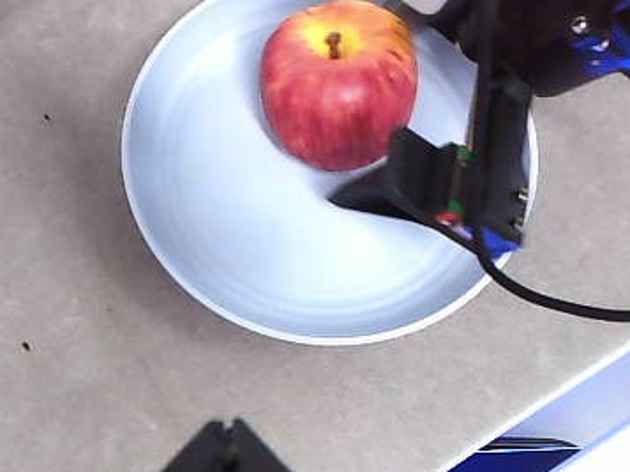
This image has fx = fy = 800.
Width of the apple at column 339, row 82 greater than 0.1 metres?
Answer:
no
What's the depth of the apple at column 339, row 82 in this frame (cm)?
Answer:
approximately 37.2 centimetres
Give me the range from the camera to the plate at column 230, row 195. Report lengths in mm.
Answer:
approximately 397 millimetres
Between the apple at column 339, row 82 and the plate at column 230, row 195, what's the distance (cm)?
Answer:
approximately 7.5 centimetres
